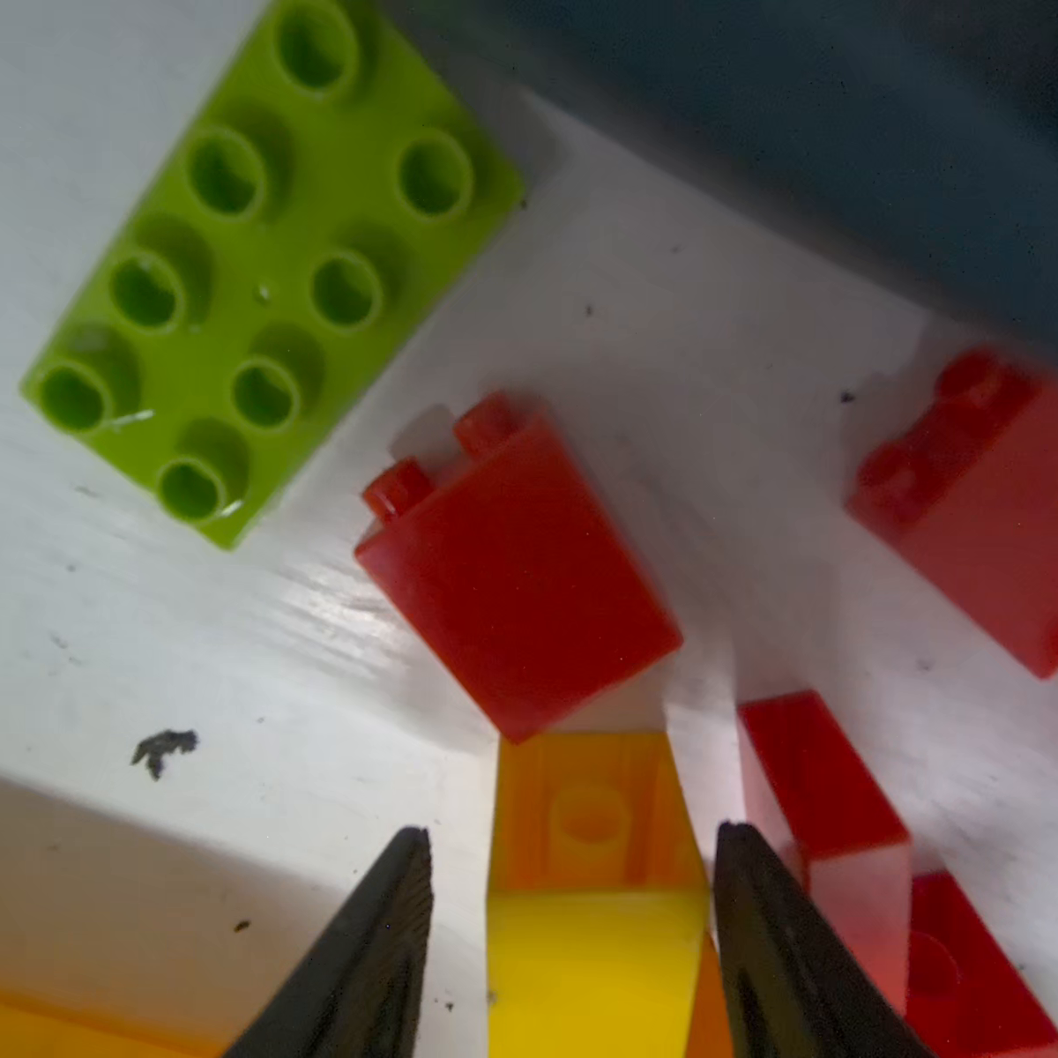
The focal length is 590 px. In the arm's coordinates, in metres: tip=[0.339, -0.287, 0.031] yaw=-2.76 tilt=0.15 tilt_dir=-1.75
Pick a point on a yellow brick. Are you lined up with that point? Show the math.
Yellow brick: at (595, 953)
Where the gripper would land: (581, 857)
Offset right in the image ≈ 0.001 m
Offset up in the image ≈ 0.001 m
Image right, in the arm's axes = (cos(yaw), sin(yaw)) = (cos(-2.76), sin(-2.76)) = (-0.928, -0.372)
Image up, in the arm's axes = (-sin(yaw), cos(yaw)) = (0.372, -0.928)
Move = offset right × image right + offset up × image up = 0.001 × (-0.928, -0.372) + 0.001 × (0.372, -0.928) = (-0.001, -0.001) m
Goal = tip + move = (0.339, -0.287) + (-0.001, -0.001) = (0.338, -0.288) m
Length of the move = √((-0.001)² + (-0.001)²) = 0.001 m
Lined up (within 0.02 m)? 0.001 < 0.02, so yes
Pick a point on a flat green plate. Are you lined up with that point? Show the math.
Flat green plate: at (266, 274)
Where the gripper would land: (581, 857)
Offset right in the image ≈ -0.038 m
Offset up in the image ≈ 0.082 m
Image right, in the arm's axes = (cos(yaw), sin(yaw)) = (cos(-2.76), sin(-2.76)) = (-0.928, -0.372)
Image up, in the arm's axes = (-sin(yaw), cos(yaw)) = (0.372, -0.928)
Move = offset right × image right + offset up × image up = -0.038 × (-0.928, -0.372) + 0.082 × (0.372, -0.928) = (0.066, -0.062) m
Goal = tip + move = (0.339, -0.287) + (0.066, -0.062) = (0.405, -0.349) m
Length of the move = √(0.066² + (-0.062)²) = 0.091 m
Lined up (within 0.02 m)? 0.091 ≥ 0.02, so no
